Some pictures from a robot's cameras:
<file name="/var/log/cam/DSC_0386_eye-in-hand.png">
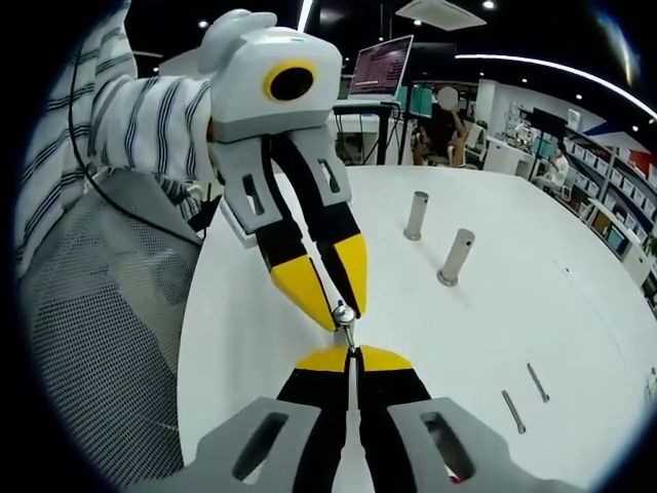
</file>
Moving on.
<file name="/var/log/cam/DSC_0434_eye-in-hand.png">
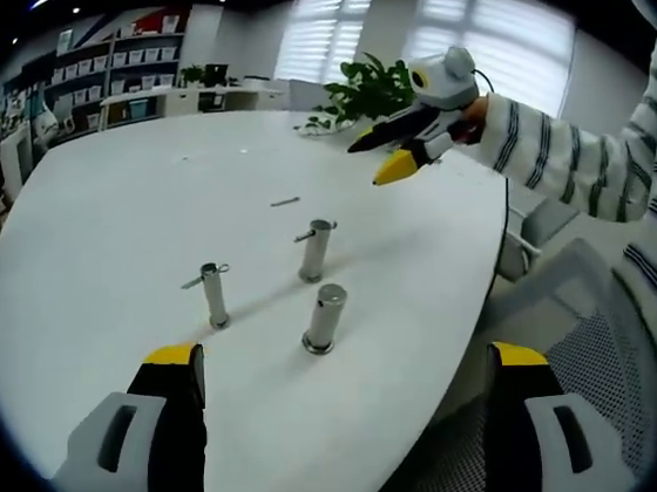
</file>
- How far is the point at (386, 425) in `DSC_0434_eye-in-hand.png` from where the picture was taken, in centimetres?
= 15.1
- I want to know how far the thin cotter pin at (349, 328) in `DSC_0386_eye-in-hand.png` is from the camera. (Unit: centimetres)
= 12.3
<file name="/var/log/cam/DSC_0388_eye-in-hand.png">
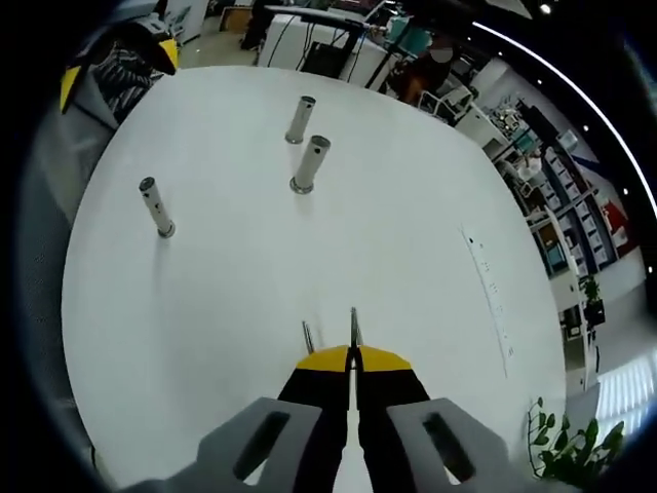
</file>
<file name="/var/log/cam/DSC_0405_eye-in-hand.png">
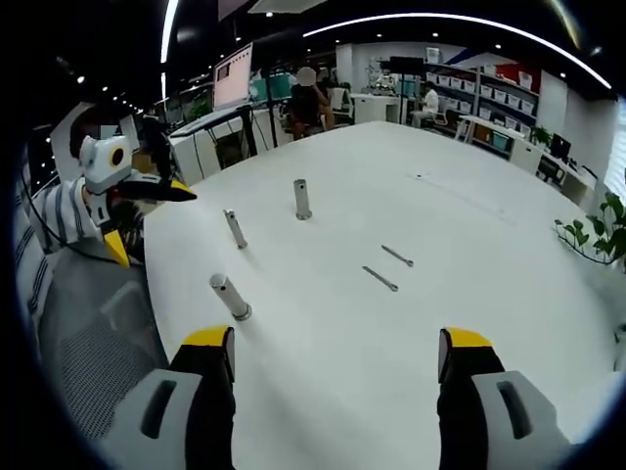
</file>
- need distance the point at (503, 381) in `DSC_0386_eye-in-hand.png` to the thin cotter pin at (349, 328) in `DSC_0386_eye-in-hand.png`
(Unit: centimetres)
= 16.0
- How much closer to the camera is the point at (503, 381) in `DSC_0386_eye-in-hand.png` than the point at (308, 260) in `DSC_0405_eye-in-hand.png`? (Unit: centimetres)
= 14.5
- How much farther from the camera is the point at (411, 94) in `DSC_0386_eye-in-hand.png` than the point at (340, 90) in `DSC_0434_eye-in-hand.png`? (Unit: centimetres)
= 63.5
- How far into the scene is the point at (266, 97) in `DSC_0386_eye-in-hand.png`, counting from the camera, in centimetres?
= 8.4
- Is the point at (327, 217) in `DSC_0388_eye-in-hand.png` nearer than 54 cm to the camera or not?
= yes
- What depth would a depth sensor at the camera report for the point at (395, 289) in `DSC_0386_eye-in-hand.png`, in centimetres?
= 22.1
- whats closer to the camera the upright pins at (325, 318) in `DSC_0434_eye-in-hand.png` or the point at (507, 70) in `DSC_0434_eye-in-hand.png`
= upright pins at (325, 318) in `DSC_0434_eye-in-hand.png`
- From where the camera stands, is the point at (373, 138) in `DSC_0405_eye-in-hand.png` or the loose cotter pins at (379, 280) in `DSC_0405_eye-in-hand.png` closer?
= loose cotter pins at (379, 280) in `DSC_0405_eye-in-hand.png`
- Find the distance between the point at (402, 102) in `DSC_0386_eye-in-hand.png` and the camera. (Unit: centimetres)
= 149.7
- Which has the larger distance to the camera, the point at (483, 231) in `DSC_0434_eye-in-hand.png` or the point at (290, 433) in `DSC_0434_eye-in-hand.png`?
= point at (483, 231) in `DSC_0434_eye-in-hand.png`
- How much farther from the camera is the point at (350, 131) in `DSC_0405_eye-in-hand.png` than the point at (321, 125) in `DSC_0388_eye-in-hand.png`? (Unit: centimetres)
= 47.4
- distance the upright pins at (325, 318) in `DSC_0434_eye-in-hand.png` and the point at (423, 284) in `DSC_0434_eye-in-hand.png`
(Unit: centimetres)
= 17.5
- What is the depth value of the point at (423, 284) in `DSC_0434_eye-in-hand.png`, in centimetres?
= 29.5
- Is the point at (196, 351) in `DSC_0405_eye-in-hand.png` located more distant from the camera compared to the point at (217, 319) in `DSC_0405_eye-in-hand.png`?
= no
